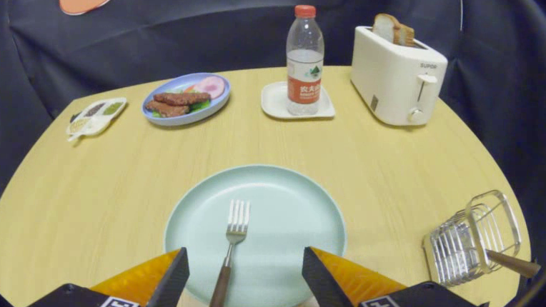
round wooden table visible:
Yes.
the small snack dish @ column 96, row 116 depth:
44.3 cm.
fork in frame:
Yes.
